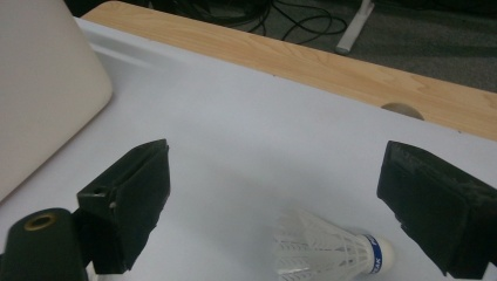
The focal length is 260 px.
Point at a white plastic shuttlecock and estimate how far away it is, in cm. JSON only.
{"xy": [324, 254], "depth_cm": 15.2}
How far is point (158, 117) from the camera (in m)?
0.286
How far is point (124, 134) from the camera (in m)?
0.274
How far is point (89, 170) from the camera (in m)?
0.250
